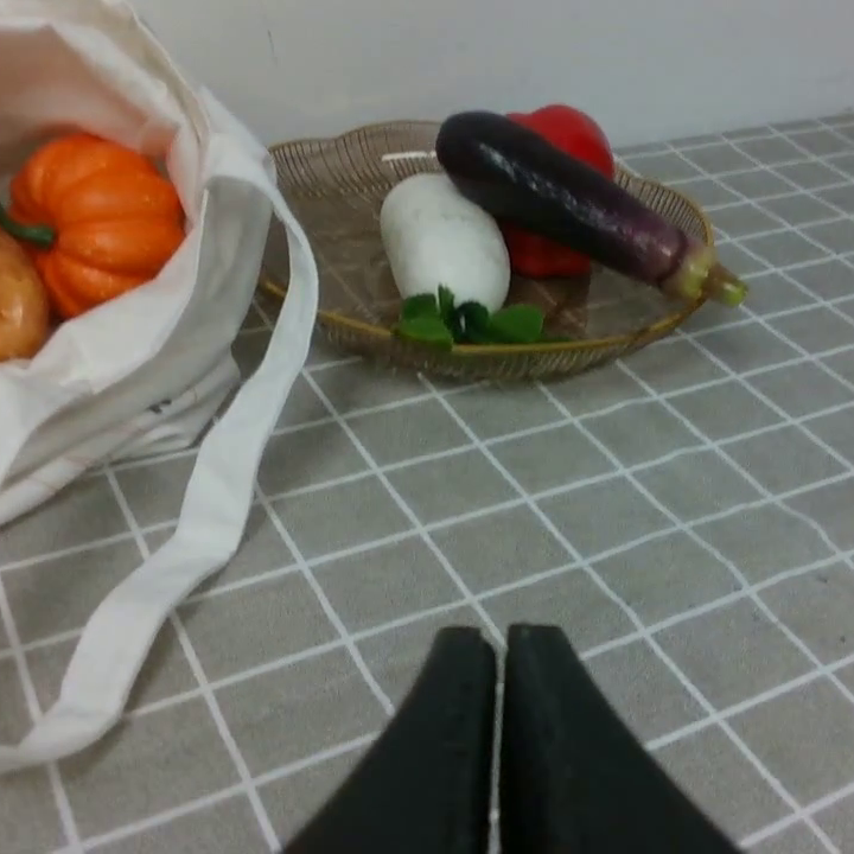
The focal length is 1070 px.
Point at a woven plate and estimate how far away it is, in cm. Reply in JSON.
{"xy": [323, 190], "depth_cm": 58.9}
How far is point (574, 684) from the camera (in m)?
0.10
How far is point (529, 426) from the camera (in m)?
0.47
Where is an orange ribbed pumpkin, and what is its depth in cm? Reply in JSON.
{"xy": [96, 221], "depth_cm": 44.1}
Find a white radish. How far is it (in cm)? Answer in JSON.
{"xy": [443, 236], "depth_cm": 48.8}
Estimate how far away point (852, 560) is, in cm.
41.5
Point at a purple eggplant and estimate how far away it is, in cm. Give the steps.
Pixel: (560, 195)
Endpoints: (440, 127), (705, 295)
Apparent span = √((705 - 440)² + (295 - 127)²) = 314 px
Physical span ≈ 14.7 cm
Depth = focal length × physical span / apparent span = 1070 × 14.7 / 314 = 50.1 cm
